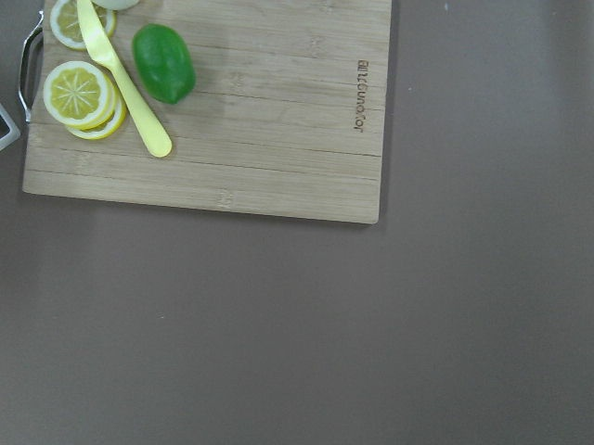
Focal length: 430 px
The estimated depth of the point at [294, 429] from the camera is 40.7 cm.
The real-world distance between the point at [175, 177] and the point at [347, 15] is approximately 23.0 cm.
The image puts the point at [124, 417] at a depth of 40.2 cm.
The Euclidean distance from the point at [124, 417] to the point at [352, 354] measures 22.1 cm.
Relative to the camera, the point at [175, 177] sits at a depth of 40.5 cm.
